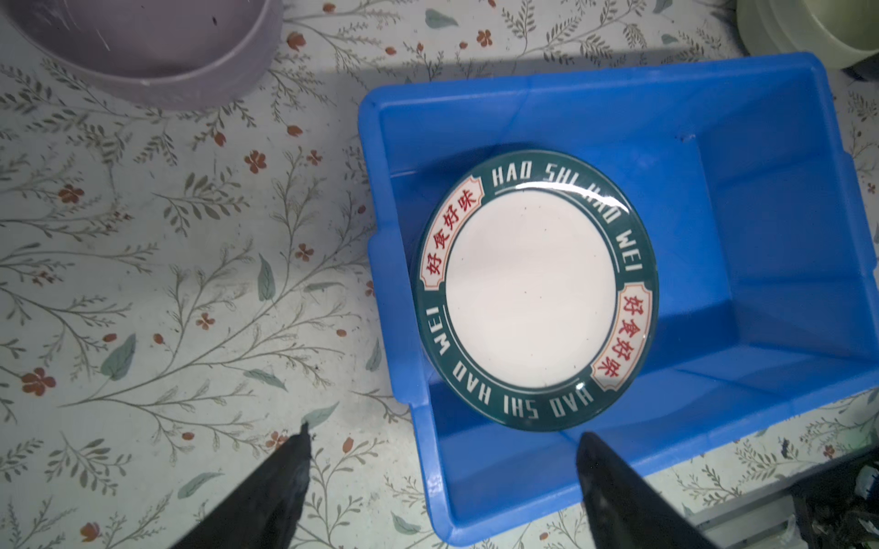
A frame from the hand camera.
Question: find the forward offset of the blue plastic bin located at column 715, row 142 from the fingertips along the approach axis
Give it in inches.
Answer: 10.6

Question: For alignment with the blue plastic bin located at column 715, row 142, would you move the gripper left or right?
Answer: right

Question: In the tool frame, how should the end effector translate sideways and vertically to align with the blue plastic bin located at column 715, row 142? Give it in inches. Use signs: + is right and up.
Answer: 11.1, 2.4

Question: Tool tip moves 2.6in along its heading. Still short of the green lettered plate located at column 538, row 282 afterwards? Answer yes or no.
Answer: Yes

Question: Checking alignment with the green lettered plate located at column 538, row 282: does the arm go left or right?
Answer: right

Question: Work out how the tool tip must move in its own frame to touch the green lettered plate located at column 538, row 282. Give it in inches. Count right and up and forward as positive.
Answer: 3.3, -1.2, 6.3

